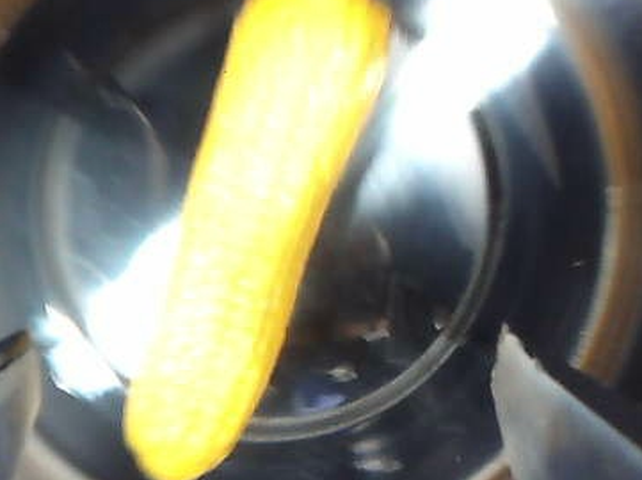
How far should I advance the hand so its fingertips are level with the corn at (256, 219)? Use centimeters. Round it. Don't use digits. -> Five centimetres.
